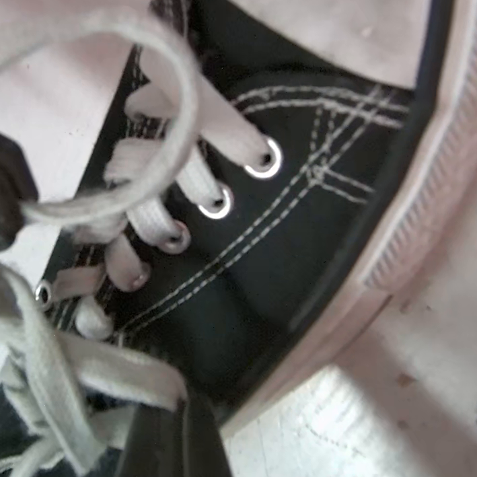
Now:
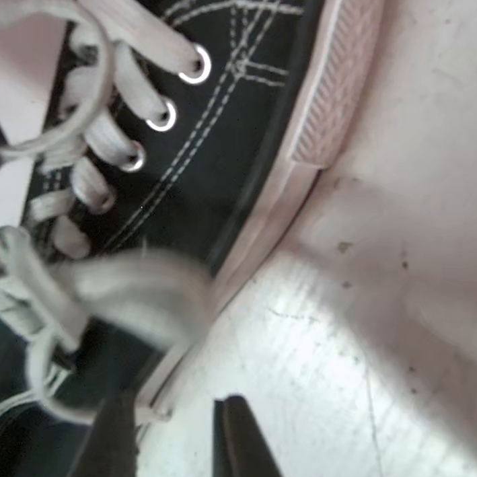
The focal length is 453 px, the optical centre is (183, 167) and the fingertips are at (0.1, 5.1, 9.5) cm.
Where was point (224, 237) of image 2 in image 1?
[266, 355]
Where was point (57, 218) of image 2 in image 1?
[82, 297]
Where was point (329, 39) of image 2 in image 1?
[428, 162]
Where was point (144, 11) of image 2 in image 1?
[213, 92]
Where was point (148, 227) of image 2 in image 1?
[180, 321]
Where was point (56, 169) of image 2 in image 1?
[90, 243]
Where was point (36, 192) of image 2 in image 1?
[62, 263]
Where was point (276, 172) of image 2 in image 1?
[343, 295]
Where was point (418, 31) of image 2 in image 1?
out of view
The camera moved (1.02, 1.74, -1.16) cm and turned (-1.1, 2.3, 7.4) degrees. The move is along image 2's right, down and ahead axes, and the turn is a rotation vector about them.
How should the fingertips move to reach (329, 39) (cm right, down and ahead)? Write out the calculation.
In image 1: (428, 162)
Lens distortion: small, but non-square pixels can throw off triangulation
Estimated depth ≈ 9.9 cm
Right of the camera ≈ 3.2 cm
Down from the camera ≈ -2.6 cm
Offset = (right, down, depth) - fingertips = (3.2, -2.6, 9.9) - (0.1, 5.1, 9.5) = (3.1, -7.7, 0.4) cm
Would closing now pinch that exact spot? no
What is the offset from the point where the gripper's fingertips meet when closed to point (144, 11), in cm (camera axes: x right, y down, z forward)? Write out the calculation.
In image 1: (213, 92)
Lens distortion: small, but non-square pixels can throw off triangulation
Estimated depth ≈ 11.2 cm
Right of the camera ≈ -0.9 cm
Down from the camera ≈ -3.6 cm
Offset = (right, down, depth) - fingertips = (-0.9, -3.6, 11.2) - (0.1, 5.1, 9.5) = (-1.0, -8.7, 1.7) cm
Would closing now pinch that exact spot? no
